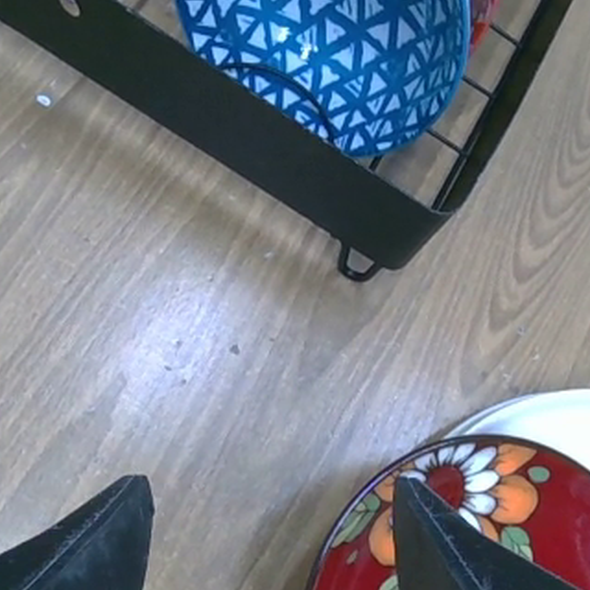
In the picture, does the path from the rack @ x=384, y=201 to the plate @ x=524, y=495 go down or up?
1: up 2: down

2

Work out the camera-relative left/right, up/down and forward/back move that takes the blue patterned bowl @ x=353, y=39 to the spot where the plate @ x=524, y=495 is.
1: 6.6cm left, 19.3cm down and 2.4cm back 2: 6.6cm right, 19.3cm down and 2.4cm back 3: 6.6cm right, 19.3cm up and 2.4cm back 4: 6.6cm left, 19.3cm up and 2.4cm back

2

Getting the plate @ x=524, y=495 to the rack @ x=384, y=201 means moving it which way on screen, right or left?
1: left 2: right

1

